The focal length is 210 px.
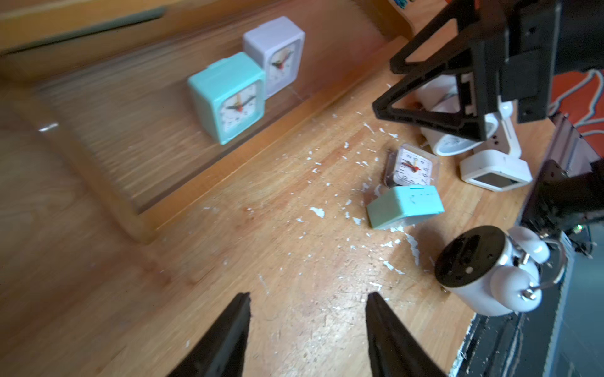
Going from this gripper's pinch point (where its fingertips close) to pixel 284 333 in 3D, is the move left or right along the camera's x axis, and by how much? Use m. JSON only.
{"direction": "left", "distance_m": 0.020}

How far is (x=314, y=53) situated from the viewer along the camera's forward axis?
32.9 centimetres

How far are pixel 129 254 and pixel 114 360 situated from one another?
0.073 m

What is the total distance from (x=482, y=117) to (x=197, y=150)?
0.834 ft

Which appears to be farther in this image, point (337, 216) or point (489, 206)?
point (489, 206)

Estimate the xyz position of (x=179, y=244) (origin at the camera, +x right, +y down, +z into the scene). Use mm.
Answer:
(-118, 54, 198)

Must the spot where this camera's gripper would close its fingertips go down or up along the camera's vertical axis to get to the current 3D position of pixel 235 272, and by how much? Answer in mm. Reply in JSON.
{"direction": "down", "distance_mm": 32}

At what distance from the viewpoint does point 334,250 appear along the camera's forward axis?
244 mm

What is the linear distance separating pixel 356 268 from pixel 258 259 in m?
0.112

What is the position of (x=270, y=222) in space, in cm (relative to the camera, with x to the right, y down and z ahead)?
(-3.8, 4.1, 23.1)

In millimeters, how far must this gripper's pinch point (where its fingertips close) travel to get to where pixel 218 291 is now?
137

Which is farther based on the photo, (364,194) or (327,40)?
(327,40)

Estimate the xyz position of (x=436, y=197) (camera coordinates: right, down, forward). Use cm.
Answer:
(14.6, 1.6, 23.6)

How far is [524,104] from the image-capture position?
0.447 feet

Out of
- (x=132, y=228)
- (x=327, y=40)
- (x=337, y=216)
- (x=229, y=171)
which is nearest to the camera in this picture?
(x=132, y=228)

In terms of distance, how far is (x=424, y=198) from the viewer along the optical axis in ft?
0.755

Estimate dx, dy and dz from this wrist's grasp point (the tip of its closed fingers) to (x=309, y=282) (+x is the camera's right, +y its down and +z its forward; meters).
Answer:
(0.004, 0.049, 0.129)

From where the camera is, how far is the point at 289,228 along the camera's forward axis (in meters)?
0.235

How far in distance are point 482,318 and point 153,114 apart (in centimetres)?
46.6

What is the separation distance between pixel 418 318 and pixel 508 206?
268 mm

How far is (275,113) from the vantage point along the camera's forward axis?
27.3 centimetres

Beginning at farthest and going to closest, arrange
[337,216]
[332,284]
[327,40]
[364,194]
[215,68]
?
1. [327,40]
2. [364,194]
3. [337,216]
4. [332,284]
5. [215,68]

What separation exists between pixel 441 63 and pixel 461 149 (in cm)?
23.0

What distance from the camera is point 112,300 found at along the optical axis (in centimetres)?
17.2

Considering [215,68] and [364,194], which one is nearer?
[215,68]

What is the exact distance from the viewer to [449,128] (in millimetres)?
170

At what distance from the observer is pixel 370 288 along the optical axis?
0.243m
